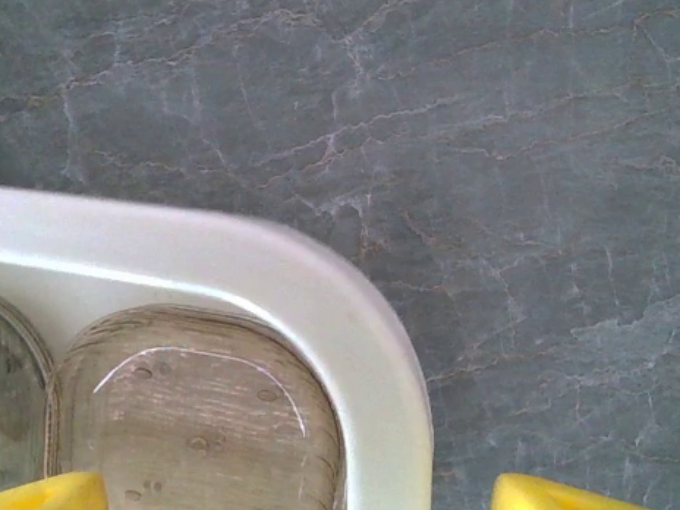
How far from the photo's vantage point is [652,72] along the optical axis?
0.25 meters

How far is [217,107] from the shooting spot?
275 mm

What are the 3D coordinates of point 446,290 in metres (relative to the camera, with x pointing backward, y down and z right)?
(-0.268, 0.017, 0.048)

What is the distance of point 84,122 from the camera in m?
0.28

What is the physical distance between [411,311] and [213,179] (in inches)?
4.50

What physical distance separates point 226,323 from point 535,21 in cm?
18.9

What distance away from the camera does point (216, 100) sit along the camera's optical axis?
274 mm

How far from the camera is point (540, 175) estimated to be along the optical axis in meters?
0.26

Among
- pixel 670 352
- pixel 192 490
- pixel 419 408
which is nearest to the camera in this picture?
pixel 419 408

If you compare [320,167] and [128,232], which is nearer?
[128,232]

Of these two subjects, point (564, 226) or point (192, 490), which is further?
point (192, 490)

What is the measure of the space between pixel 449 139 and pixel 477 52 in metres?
0.04

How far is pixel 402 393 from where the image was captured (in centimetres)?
9.3

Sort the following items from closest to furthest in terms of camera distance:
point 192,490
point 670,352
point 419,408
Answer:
point 419,408
point 670,352
point 192,490

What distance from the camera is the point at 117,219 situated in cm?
9.7

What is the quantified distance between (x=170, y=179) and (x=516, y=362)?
0.19m

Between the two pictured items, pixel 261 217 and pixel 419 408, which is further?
pixel 261 217

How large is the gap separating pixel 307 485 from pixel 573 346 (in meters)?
0.14

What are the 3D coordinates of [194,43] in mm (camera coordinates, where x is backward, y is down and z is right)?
(-274, -101, -70)

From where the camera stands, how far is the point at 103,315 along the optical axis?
28.3cm

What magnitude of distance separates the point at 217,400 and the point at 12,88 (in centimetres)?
19.2

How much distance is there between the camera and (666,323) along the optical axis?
0.26 m

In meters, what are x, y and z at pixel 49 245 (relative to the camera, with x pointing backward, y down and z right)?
(-0.099, -0.002, -0.052)
